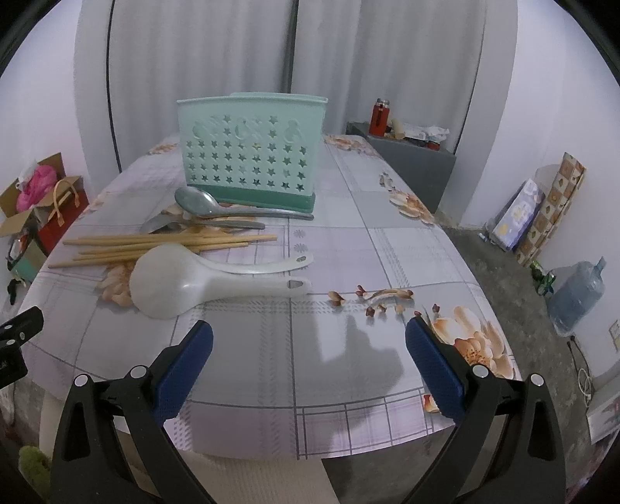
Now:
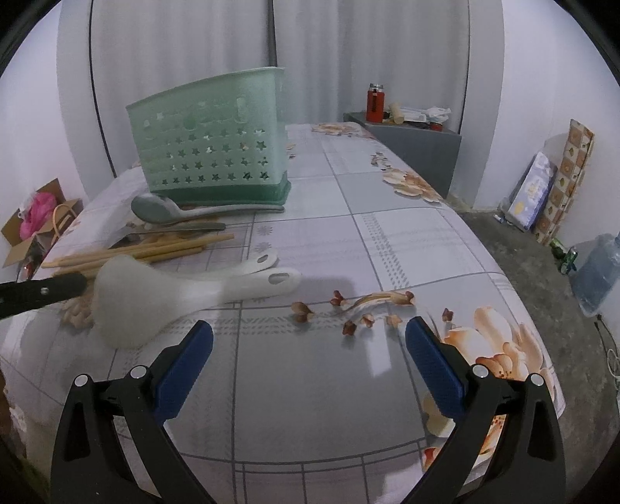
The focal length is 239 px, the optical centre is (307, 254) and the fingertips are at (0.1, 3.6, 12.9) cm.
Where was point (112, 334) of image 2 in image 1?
[169, 311]
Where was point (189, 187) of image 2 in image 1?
[229, 187]
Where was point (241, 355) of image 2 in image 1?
[294, 328]
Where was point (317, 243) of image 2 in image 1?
[342, 249]
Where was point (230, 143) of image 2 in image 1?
[275, 156]
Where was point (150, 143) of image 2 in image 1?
[196, 142]
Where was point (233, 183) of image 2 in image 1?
[271, 190]
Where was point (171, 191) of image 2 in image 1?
[209, 187]
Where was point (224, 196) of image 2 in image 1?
[261, 199]
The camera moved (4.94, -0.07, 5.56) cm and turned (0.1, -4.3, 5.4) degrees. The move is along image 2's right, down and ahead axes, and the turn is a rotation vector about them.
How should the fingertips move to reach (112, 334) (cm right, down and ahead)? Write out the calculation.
Same point in image 1: (169, 311)
Lens distortion: too large to triangulate
Depth by eye: about 12.8 cm
Right of the camera: about -14.9 cm
Down from the camera: about 6.1 cm
Offset = (right, down, depth) - fingertips = (-14.9, 6.1, 12.8) - (0.1, 3.6, 12.9) = (-15.0, 2.5, -0.1) cm
Between the fingers? no
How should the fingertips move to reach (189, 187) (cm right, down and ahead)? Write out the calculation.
Same point in image 1: (229, 187)
Lens distortion: too large to triangulate
Depth by eye: about 25.1 cm
Right of the camera: about -14.0 cm
Down from the camera: about -7.9 cm
Offset = (right, down, depth) - fingertips = (-14.0, -7.9, 25.1) - (0.1, 3.6, 12.9) = (-14.1, -11.5, 12.2) cm
Between the fingers? no
